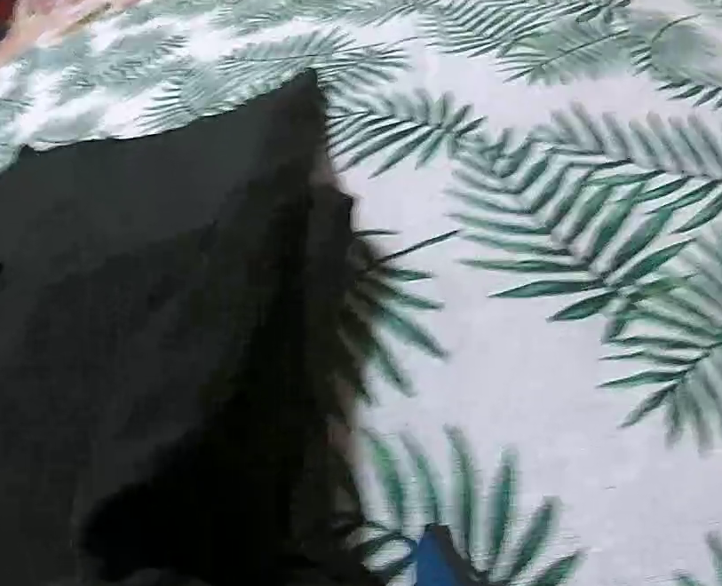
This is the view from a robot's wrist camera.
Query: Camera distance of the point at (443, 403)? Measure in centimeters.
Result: Around 14.8 cm.
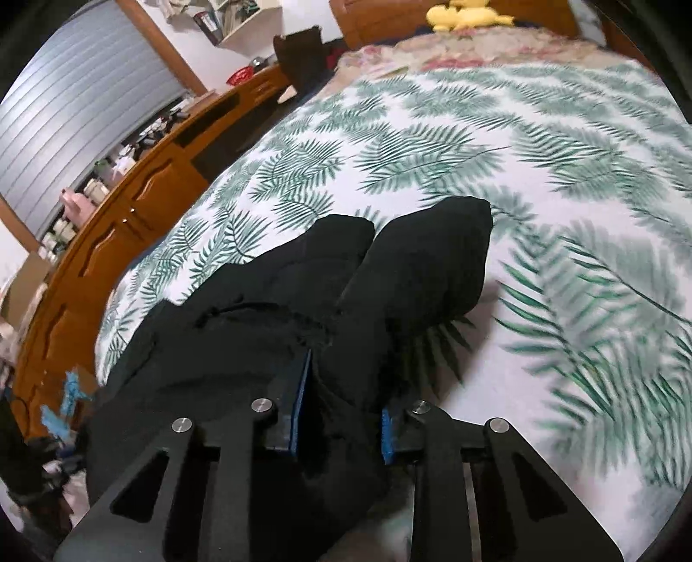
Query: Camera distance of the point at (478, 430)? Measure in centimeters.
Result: Around 6.7 cm.
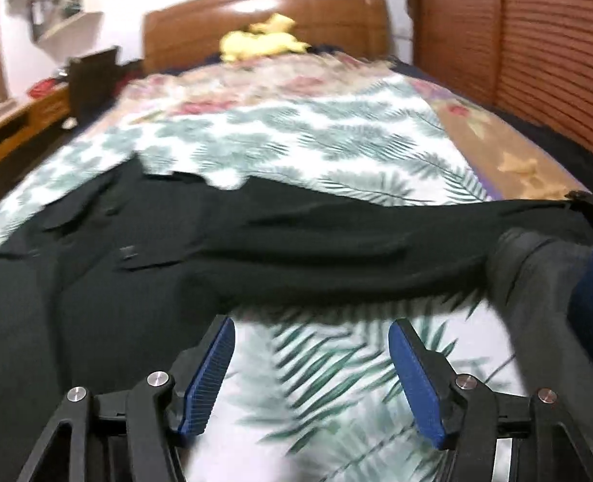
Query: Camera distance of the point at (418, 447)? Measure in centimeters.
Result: Around 13.5 cm.
